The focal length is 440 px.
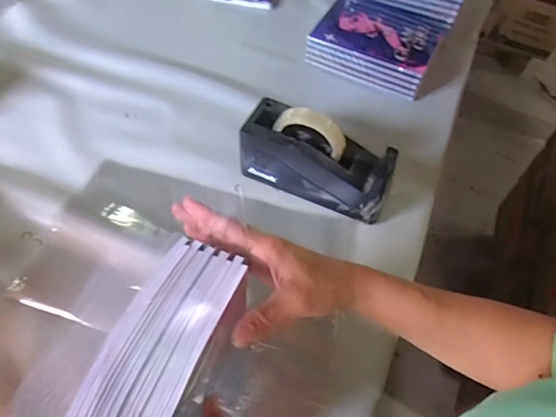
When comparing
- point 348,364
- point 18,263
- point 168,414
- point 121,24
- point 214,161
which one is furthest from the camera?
point 121,24

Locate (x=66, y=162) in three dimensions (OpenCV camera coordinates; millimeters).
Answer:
(-299, -65, 636)

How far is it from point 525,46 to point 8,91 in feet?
6.425

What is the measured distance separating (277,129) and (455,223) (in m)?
1.172

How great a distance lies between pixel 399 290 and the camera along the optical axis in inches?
14.12

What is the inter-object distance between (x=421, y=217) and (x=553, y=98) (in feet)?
5.818

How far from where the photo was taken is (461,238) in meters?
1.524

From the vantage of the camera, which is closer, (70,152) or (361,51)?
(70,152)

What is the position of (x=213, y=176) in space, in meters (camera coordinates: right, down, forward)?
(-0.090, -0.045, 0.629)

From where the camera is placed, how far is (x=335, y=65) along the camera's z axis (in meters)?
0.740

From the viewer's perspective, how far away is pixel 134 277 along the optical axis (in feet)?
1.742

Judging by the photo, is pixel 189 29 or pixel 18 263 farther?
pixel 189 29

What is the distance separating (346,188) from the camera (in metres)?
0.562

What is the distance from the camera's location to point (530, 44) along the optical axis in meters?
1.883

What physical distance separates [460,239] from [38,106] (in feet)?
4.340

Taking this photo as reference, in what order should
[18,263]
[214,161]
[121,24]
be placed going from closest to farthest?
1. [18,263]
2. [214,161]
3. [121,24]

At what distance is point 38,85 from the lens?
70.4 centimetres

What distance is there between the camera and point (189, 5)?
0.824m

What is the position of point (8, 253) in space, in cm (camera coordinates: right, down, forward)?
(-33.0, 5.6, 55.0)

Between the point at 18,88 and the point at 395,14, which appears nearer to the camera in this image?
the point at 18,88

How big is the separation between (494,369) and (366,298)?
0.118 metres

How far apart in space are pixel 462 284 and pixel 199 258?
4.214 ft

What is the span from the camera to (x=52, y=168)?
63.2 centimetres
